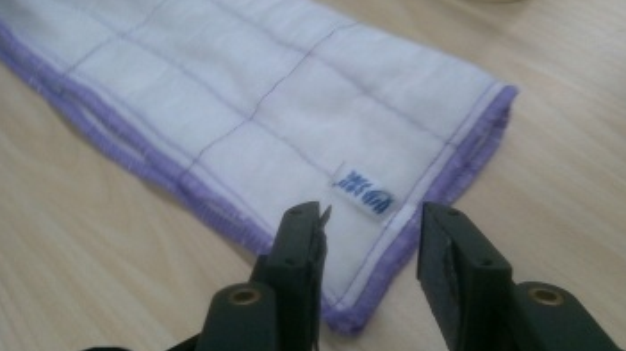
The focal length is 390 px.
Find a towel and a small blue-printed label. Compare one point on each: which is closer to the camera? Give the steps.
Towel: at (261, 104), depth ~ 19.2 cm
Small blue-printed label: at (359, 187), depth ~ 16.4 cm
Comparison: 16.4 < 19.2
Closer: small blue-printed label
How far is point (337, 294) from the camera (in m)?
0.144
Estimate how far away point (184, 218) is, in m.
0.163
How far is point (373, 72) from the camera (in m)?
0.192
